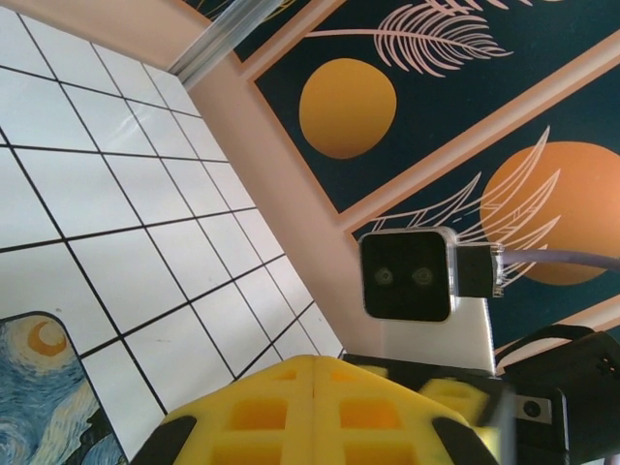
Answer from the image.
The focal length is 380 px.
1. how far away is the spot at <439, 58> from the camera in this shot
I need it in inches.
25.0 inches.
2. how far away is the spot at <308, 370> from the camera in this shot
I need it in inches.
3.2 inches.
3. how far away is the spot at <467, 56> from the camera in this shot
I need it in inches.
24.5 inches.
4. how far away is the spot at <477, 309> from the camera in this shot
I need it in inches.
6.5 inches.
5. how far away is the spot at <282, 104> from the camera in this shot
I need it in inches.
28.7 inches.
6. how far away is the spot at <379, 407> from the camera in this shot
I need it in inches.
2.8 inches.
